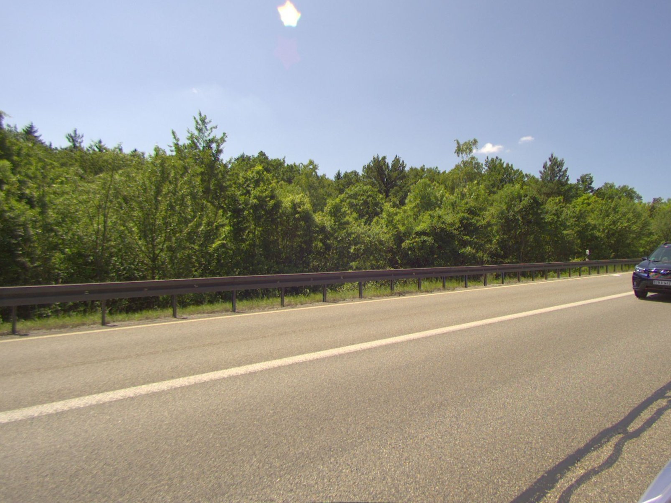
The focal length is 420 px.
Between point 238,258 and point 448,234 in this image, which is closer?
point 238,258

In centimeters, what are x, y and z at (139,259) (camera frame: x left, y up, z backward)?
(708, -28, -1549)

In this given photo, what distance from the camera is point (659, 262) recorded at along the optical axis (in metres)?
11.9

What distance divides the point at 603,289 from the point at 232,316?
13.0m

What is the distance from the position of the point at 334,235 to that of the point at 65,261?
11628mm

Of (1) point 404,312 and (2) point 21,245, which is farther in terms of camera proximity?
(2) point 21,245

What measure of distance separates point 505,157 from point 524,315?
6820 cm

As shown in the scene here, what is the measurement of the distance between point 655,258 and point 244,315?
12.5 metres

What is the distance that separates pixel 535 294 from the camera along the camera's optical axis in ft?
41.8

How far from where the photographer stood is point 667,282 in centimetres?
1127

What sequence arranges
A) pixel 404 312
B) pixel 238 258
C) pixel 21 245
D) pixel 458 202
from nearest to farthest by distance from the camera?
pixel 404 312
pixel 21 245
pixel 238 258
pixel 458 202

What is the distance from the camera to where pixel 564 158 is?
39939 millimetres

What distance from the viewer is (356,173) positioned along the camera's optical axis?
59.7 metres

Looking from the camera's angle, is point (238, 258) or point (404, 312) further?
point (238, 258)

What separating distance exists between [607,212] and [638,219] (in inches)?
135

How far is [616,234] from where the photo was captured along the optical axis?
42239 millimetres

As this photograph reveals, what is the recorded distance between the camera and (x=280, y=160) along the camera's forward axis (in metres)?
51.8

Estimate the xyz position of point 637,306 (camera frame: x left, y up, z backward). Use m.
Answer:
(-7.66, -1.34, -10.20)

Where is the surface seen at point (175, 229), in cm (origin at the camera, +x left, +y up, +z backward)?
(575, 78, -1531)

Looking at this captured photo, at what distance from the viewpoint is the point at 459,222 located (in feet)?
75.0

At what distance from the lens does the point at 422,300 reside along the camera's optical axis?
1137 centimetres

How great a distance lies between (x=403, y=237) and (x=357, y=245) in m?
3.11

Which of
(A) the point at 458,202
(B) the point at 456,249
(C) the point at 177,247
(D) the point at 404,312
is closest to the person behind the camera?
(D) the point at 404,312
